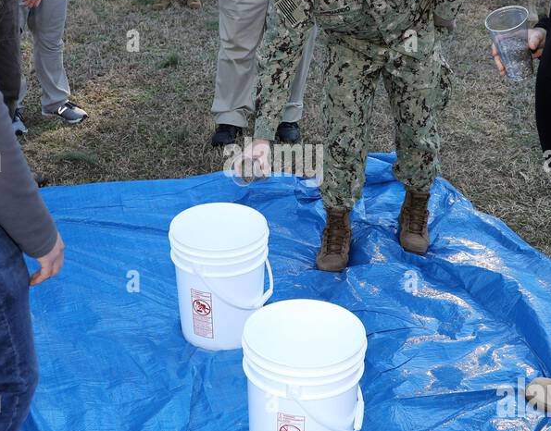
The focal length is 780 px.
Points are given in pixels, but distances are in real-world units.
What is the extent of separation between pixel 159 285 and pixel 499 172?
2.19 meters

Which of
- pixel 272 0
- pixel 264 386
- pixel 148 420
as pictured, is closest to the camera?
pixel 264 386

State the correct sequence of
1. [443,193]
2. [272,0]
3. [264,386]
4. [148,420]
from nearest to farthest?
[264,386]
[148,420]
[272,0]
[443,193]

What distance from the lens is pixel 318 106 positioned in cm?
547

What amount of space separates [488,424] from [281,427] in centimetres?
80

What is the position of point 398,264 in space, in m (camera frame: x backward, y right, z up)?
(-3.56, 0.56, -0.22)

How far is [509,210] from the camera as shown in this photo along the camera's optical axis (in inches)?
163

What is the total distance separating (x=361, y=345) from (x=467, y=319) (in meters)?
1.06

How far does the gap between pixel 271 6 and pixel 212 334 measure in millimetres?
1342

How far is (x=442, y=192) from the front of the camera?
4138mm

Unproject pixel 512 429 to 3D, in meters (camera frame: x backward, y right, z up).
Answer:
(-2.64, 0.80, -0.72)

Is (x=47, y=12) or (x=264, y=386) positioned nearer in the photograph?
(x=264, y=386)

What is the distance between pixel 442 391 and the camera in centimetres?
278

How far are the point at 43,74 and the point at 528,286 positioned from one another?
3368 mm

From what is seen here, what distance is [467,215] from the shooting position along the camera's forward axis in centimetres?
393

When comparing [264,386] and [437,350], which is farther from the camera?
[437,350]

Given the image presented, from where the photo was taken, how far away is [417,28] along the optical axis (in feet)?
10.8

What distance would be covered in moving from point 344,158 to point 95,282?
48.1 inches

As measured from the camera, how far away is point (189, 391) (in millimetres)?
2797

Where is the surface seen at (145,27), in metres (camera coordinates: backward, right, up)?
(-7.21, -1.20, 1.75)

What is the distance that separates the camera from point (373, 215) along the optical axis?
3.98 m

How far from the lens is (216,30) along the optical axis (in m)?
7.03

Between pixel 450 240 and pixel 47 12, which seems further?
pixel 47 12
